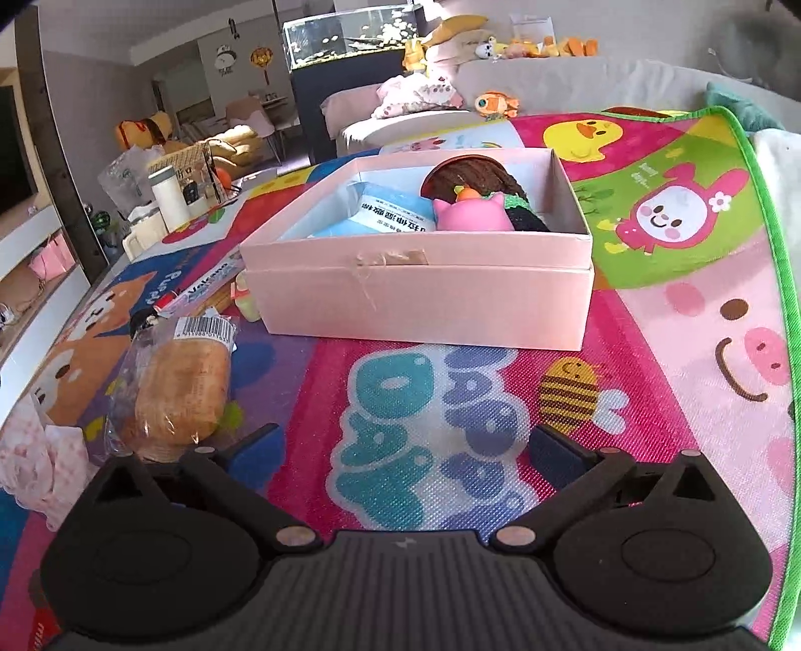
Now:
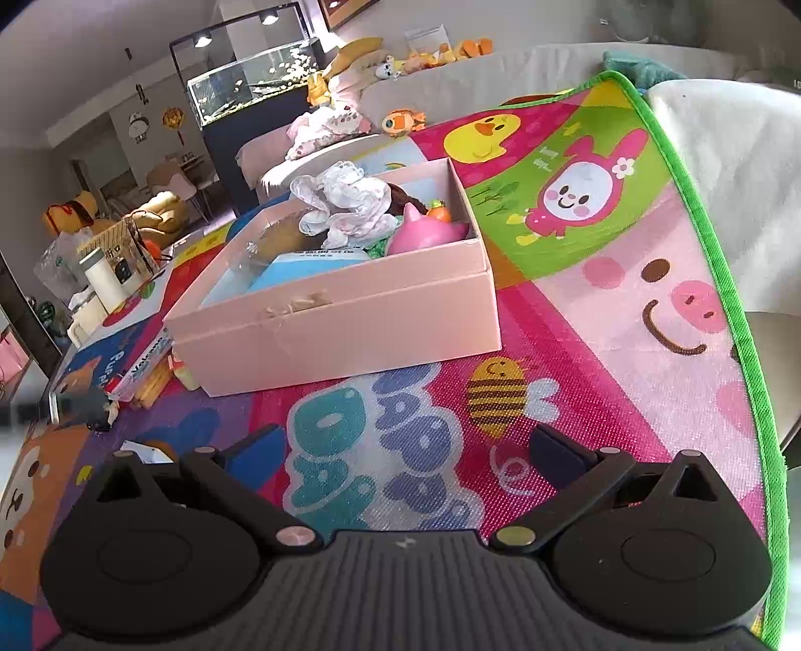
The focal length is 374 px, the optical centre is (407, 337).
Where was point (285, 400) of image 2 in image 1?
[349, 353]
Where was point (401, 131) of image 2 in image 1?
[493, 113]
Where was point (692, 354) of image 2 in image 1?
[754, 400]
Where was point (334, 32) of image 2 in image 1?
[439, 3]
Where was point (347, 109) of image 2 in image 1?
[441, 80]
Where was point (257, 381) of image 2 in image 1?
[324, 327]
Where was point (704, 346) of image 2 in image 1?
[765, 395]
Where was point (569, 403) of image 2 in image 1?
[636, 420]
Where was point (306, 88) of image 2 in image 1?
[402, 52]
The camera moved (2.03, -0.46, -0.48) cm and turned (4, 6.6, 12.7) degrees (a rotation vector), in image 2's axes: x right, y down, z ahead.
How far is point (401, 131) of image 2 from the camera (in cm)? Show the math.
In image 1: (493, 113)
Lens distortion: too large to triangulate
Estimated depth ≈ 136.9 cm
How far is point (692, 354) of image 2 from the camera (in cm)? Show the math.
In image 1: (754, 400)
Lens distortion: too large to triangulate
Estimated depth ≈ 15.3 cm
